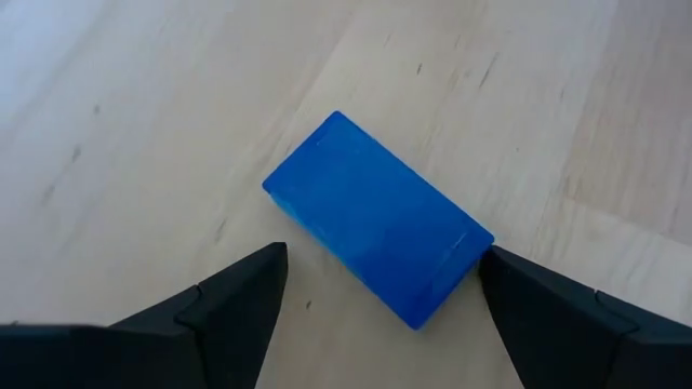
left/right distance from the fingertips to the blue block at (407, 241)
Report lengths in centimeters.
-> right by 0.6 centimetres
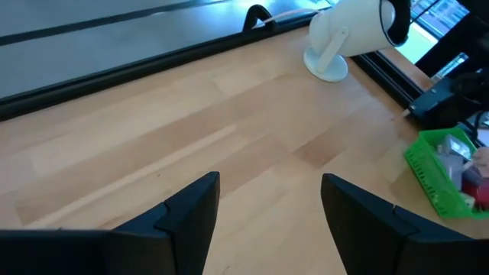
left/right distance from the fingertips to the basket at (451, 206)
[A] right by 31.8 centimetres
[B] left by 31.8 centimetres
-> A
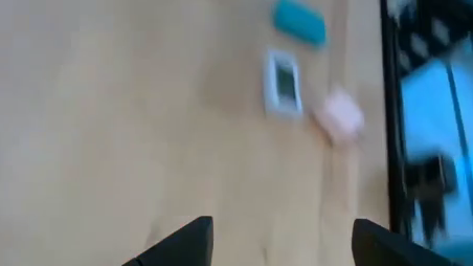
left/right distance from the fingertips to the blue block at (296, 21)
[A] left by 4.0 centimetres
[B] right by 4.0 centimetres
-> B
